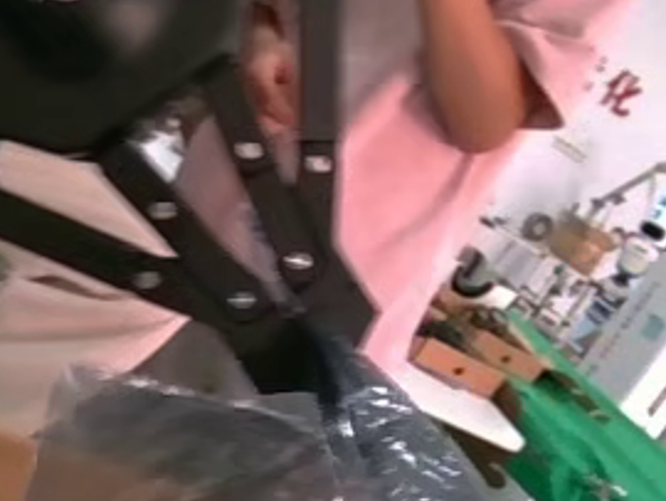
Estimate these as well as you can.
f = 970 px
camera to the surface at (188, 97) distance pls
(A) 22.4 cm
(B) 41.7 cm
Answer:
(A)
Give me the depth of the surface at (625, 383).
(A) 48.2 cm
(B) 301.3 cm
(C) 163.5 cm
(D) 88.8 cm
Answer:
(B)
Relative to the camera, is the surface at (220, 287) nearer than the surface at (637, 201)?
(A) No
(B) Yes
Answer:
(B)
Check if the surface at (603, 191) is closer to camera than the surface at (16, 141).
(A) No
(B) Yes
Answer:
(A)
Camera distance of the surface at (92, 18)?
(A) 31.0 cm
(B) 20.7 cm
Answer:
(B)
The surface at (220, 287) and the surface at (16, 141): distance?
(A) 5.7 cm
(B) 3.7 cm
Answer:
(A)
